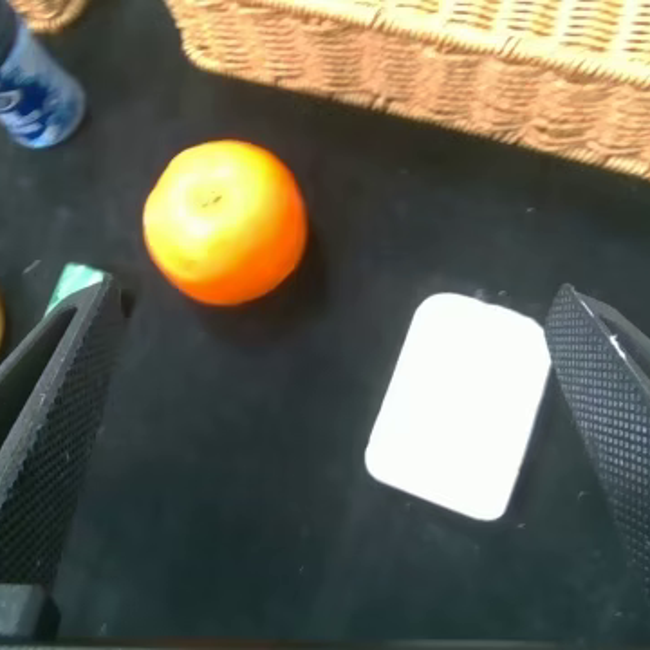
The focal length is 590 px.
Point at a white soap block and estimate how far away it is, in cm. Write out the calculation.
Location: (468, 380)
Edges: (429, 501), (494, 305)
Apparent size = √((494 - 429)² + (501 - 305)²) = 206 px
Real size ≈ 8.8 cm
Distance from the camera = focal length × real size / apparent size = 590 × 8.8 / 206 = 25.2 cm
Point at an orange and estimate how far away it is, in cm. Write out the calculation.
Location: (224, 217)
Edges: (169, 164), (284, 279)
Apparent size = √((284 - 169)² + (279 - 164)²) = 163 px
Real size ≈ 7.3 cm
Distance from the camera = focal length × real size / apparent size = 590 × 7.3 / 163 = 26.4 cm
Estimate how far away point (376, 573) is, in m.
0.244
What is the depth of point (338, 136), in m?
0.306
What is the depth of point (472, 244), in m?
0.276
